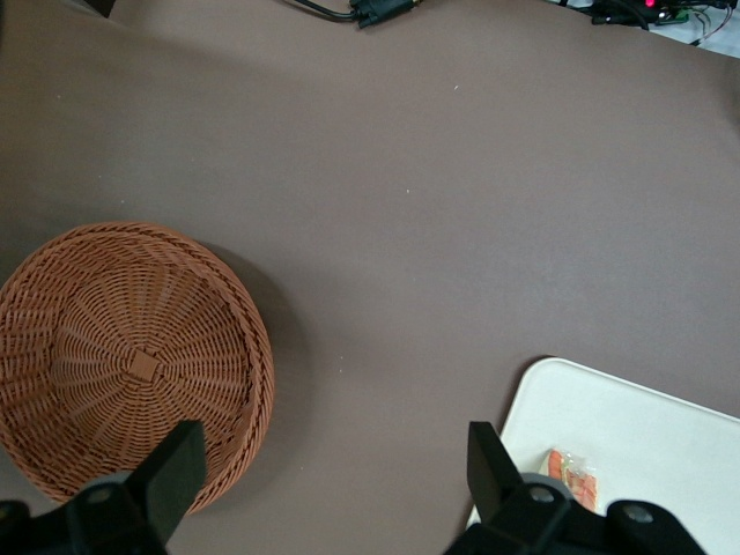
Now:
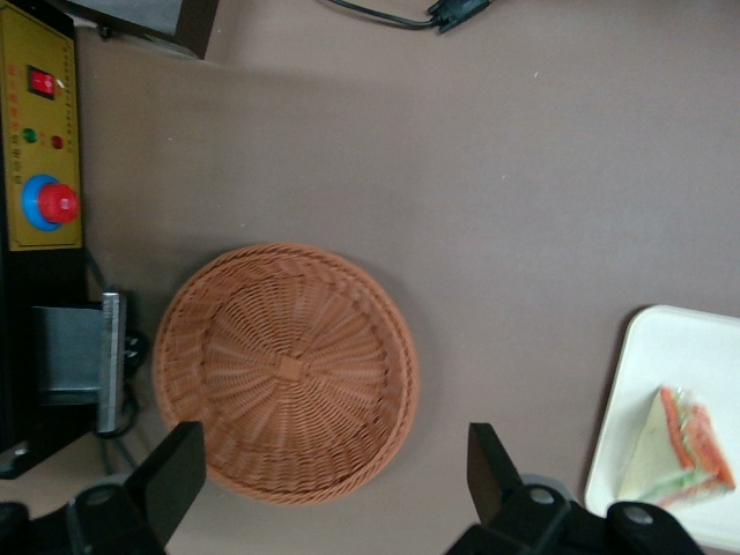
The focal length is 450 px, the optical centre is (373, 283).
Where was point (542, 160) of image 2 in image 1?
[452, 179]
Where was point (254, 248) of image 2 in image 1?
[115, 223]
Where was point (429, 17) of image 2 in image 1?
[349, 10]
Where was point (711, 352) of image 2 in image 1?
[611, 418]
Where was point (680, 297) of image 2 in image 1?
[583, 352]
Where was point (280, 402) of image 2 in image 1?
[128, 403]
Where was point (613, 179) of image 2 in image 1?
[525, 212]
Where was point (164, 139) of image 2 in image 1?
[52, 95]
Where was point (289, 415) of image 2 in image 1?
[136, 419]
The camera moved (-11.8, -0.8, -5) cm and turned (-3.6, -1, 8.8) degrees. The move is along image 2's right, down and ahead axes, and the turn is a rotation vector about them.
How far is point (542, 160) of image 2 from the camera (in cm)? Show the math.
Match in image 1: (452, 179)
Lens distortion: small
Without the rotation = (452, 179) rotated by (3.6, 1, -8.8) degrees = (442, 137)
Parallax in x = 442 - 542 = -100 px
Pixels from centre = 442 - 373 = 69 px
Depth = (focal length * move right - pixels from centre * move ahead) / parallax = (450 * (-11.8) - 69 * (-5)) / (-100) = (-5310 - (-345)) / (-100) = -4965 / (-100) = 49.6 cm
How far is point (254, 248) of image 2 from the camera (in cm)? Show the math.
Match in image 1: (115, 223)
Lens distortion: small
Without the rotation = (115, 223) rotated by (3.6, 1, -8.8) degrees = (115, 234)
Parallax in x = 115 - 254 = -139 px
Pixels from centre = 115 - 373 = -258 px
Depth = (focal length * move right - pixels from centre * move ahead) / parallax = (450 * (-11.8) - (-258) * (-5)) / (-139) = (-5310 - 1290) / (-139) = -6600 / (-139) = 47.5 cm
